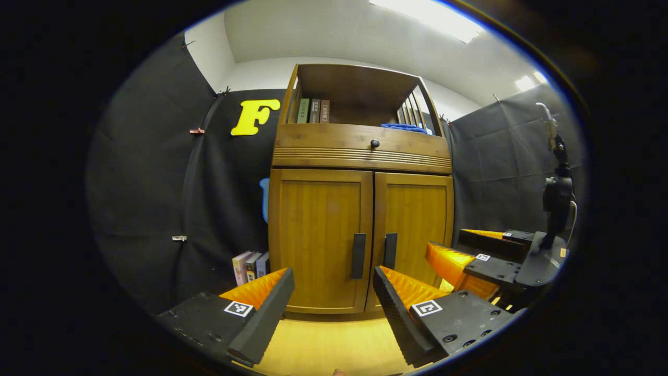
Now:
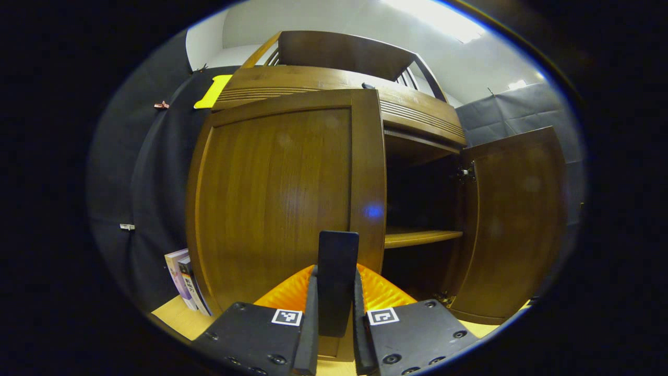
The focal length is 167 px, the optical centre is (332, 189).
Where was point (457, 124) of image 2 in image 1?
[446, 155]
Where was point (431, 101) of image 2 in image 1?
[425, 139]
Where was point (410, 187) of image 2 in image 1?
hidden
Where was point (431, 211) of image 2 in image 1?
hidden
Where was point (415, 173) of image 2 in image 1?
hidden
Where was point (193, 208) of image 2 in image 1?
[275, 228]
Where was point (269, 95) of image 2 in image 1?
[311, 155]
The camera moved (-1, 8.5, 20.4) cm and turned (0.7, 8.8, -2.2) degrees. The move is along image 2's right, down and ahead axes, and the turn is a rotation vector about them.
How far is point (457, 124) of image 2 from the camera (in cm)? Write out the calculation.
In image 1: (446, 155)
Lens distortion: too large to triangulate
Depth by eye ~ 32.0 cm
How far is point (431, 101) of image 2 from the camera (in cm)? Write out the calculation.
In image 1: (425, 139)
Lens distortion: too large to triangulate
Depth by eye ~ 31.5 cm
